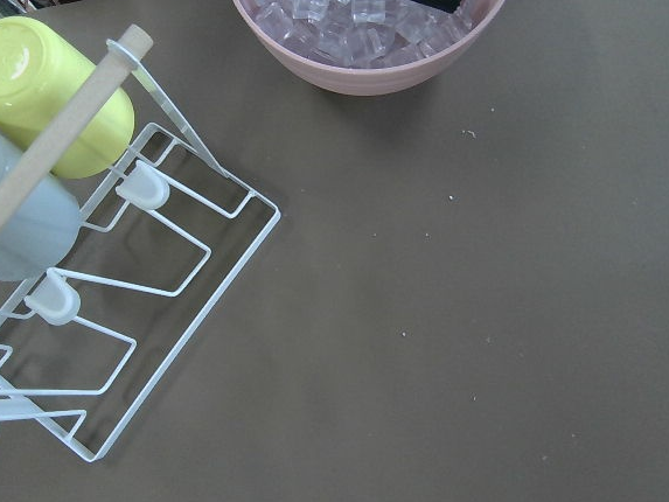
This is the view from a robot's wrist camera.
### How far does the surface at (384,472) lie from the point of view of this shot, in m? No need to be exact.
0.38 metres

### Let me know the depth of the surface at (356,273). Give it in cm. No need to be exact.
41 centimetres

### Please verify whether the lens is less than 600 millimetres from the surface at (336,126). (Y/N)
Y

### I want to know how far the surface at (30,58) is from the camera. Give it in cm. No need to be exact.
29 centimetres

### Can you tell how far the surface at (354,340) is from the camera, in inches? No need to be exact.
16 inches

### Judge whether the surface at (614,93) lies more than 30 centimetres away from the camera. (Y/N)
Y

